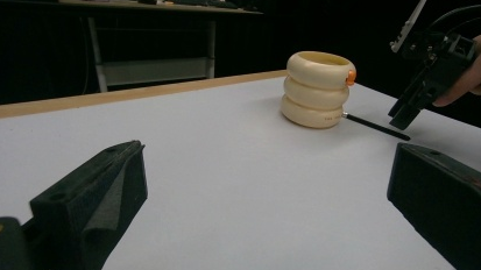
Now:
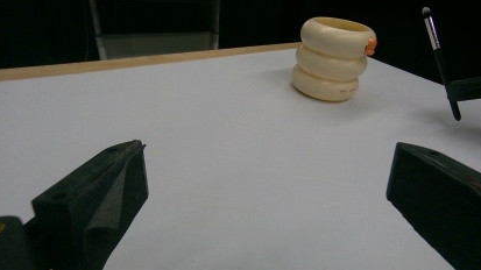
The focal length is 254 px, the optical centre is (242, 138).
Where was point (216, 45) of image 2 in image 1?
[212, 71]
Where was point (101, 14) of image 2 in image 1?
[102, 44]
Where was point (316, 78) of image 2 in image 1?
[302, 107]
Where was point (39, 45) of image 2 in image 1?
[40, 75]
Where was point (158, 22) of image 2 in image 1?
[156, 50]
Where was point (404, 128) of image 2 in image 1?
[387, 153]
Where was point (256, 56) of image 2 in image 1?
[248, 85]
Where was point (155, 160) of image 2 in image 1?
[150, 191]
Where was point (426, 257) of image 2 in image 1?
out of view
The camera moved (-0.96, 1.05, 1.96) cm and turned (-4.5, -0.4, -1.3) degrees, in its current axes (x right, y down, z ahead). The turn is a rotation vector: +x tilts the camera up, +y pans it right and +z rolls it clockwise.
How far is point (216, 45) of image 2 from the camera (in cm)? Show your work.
In image 1: (212, 71)
Lens distortion: small
With the camera's turn undone = (212, 71) rotated by (4.5, 0.4, 1.3) degrees = (215, 49)
Parallax in y = 49 - 45 = 4 px, too small to triangulate
Depth ≈ 179.5 cm
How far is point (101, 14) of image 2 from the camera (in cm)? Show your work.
In image 1: (102, 44)
Lens distortion: small
With the camera's turn undone = (102, 44) rotated by (4.5, 0.4, 1.3) degrees = (102, 18)
Parallax in y = 18 - 14 = 4 px, too small to triangulate
Depth ≈ 139.1 cm
